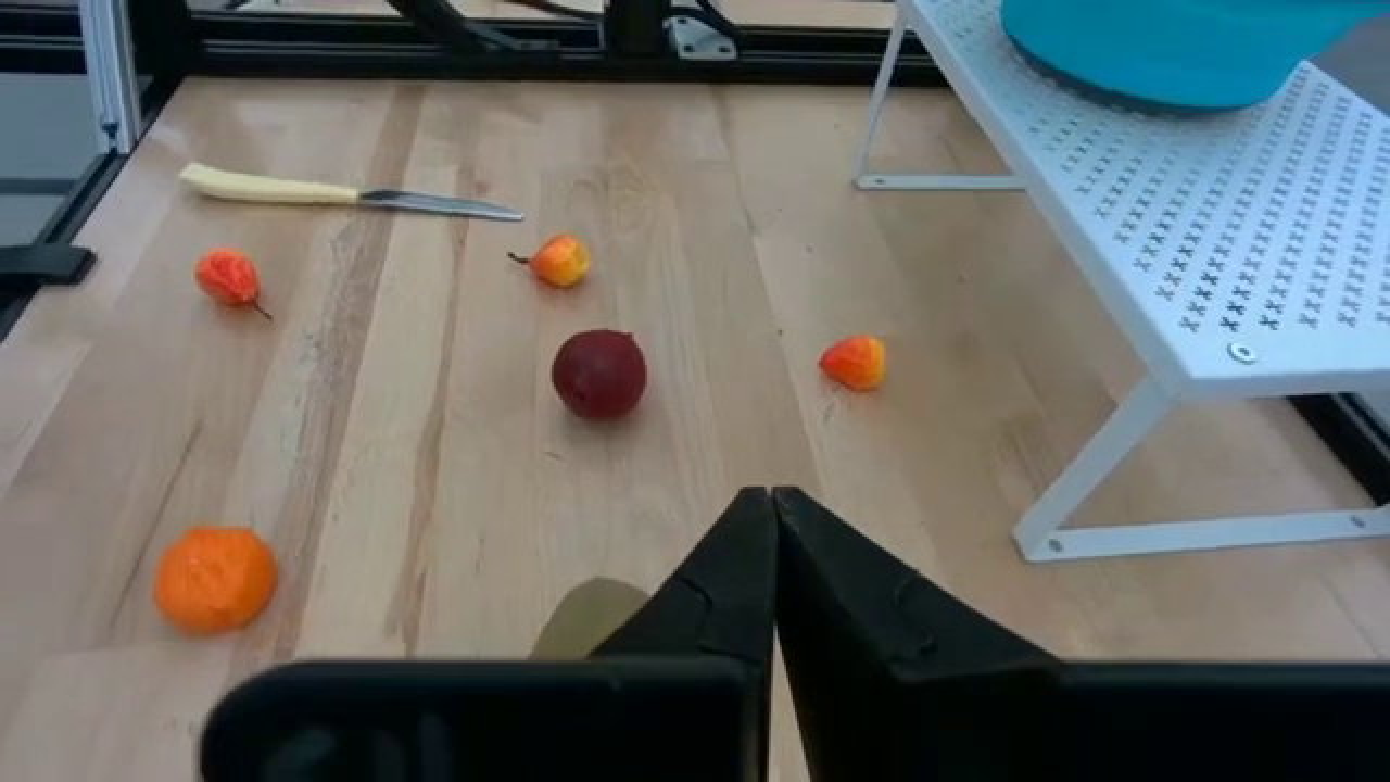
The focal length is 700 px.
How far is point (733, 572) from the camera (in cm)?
7.4
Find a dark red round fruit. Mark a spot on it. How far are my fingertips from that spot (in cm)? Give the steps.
Where the fingertips would meet: at (766, 514), depth ≈ 10.9 cm
Dark red round fruit: at (600, 366), depth ≈ 34.2 cm
Ahead = object depth − fingertip depth = 34.2 − 10.9 = 23.3 cm
Right of the fingertips ≈ -5.8 cm
Down from the fingertips ≈ -3.3 cm
Distance = √(ahead² + right² + down²) = √(23.3² + (-5.8)² + (-3.3)²) = 24.2 cm
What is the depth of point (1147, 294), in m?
0.251
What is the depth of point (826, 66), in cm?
61.5
